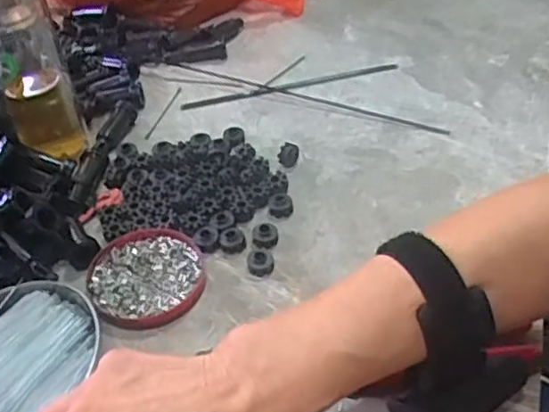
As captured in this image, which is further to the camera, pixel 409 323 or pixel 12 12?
pixel 12 12

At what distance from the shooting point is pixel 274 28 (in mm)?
720

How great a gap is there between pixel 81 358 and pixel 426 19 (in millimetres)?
501

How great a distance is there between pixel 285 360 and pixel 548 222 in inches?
5.66

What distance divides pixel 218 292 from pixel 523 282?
204 millimetres

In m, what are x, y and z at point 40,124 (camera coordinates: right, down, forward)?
(-0.205, -0.071, 0.563)

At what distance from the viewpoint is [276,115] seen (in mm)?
601

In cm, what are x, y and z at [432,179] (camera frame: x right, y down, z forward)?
(12.3, -2.1, 52.3)

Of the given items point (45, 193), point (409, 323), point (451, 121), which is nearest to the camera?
point (409, 323)

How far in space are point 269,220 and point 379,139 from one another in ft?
0.44

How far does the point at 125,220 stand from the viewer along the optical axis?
49.8 centimetres

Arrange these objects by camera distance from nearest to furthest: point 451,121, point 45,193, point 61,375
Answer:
point 61,375 → point 45,193 → point 451,121

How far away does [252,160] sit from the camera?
536 millimetres

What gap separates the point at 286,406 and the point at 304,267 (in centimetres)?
17.1

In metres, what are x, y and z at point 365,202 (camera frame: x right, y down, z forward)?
(0.070, -0.003, 0.511)

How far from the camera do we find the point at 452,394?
0.35m

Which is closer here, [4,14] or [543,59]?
[4,14]

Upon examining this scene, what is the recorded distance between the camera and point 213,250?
18.85 inches

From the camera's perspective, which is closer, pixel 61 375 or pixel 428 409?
pixel 428 409

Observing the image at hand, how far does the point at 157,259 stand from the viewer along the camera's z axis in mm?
473

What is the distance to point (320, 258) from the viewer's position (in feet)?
1.54

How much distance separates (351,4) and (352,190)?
31.2 centimetres

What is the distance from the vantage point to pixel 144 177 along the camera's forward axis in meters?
0.53
